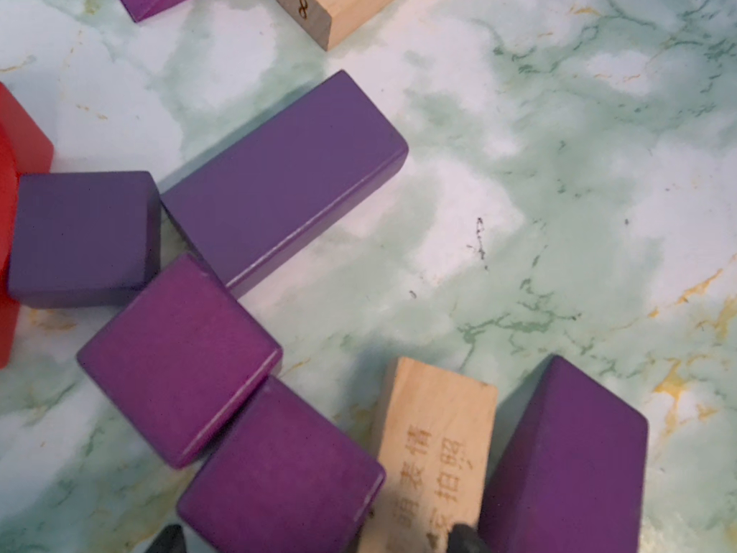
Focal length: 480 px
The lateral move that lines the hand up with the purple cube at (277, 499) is 0.006 m to the left.
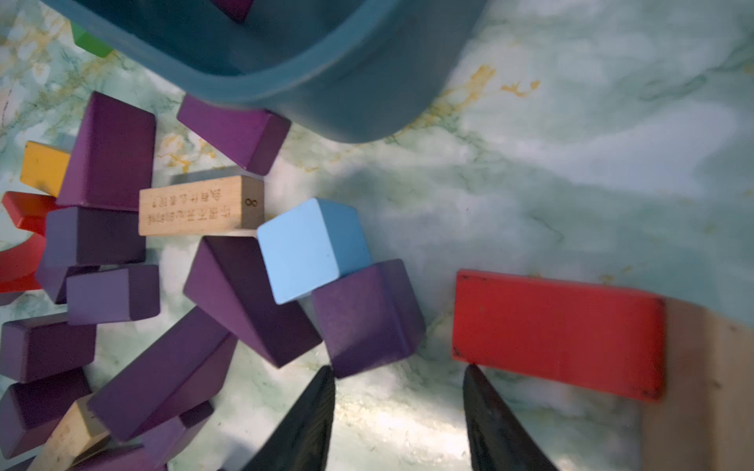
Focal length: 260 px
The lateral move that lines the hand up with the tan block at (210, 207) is 0.094 m to the left.
